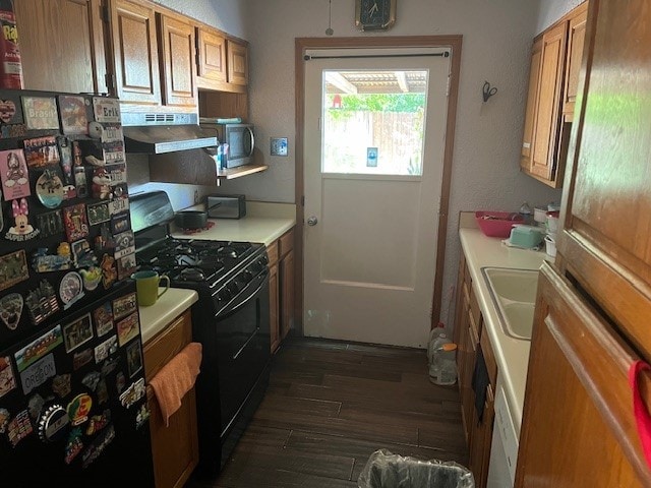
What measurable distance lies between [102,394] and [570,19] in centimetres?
231

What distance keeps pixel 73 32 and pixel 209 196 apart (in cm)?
187

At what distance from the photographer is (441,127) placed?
3.22 m

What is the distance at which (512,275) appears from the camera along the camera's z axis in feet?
8.07

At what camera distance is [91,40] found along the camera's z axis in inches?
71.0

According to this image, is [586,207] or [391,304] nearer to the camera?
[586,207]

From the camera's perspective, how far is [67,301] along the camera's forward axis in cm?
124

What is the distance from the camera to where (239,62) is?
3.22 m

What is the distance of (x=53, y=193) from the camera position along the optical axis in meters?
1.17

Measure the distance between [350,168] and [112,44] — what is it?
6.03ft

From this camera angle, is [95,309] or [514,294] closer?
[95,309]

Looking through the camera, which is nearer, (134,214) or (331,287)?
(134,214)

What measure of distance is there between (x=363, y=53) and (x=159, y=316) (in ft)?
7.24

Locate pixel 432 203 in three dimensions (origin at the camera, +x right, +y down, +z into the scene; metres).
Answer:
(0.72, -0.27, 3.36)

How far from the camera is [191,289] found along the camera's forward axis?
2119 mm

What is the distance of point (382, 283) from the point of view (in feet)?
11.7

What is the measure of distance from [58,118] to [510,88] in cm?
268

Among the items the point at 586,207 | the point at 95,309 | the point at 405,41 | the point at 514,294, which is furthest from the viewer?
the point at 405,41

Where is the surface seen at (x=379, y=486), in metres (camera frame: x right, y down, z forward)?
(0.20, 0.90, 1.86)

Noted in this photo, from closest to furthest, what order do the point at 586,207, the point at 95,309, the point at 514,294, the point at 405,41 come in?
the point at 586,207
the point at 95,309
the point at 514,294
the point at 405,41

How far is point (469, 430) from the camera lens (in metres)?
2.38

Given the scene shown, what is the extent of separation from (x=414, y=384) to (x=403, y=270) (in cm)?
79

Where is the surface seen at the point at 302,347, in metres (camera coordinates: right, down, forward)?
(-0.17, 0.75, 3.63)
